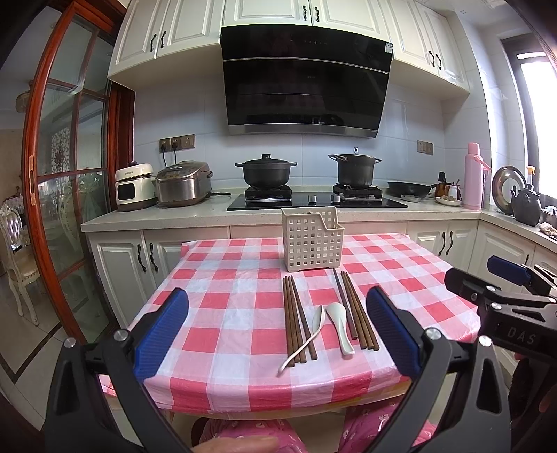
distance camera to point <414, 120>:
121.4 cm
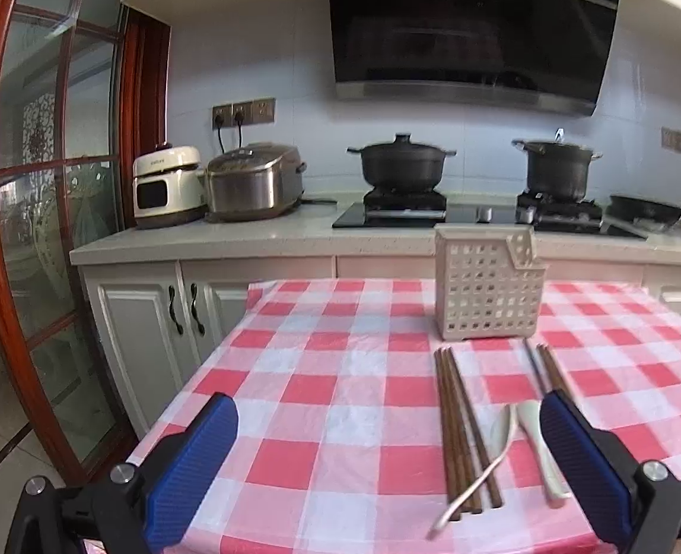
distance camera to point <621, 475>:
5.7 cm
